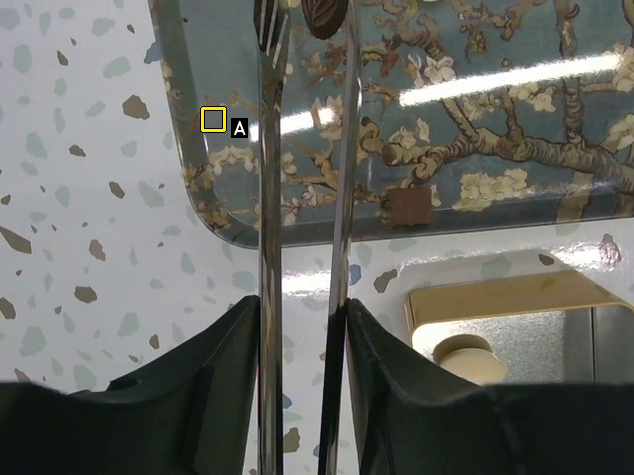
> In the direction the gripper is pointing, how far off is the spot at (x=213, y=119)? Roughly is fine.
about 14 centimetres
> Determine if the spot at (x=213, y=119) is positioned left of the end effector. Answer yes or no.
yes
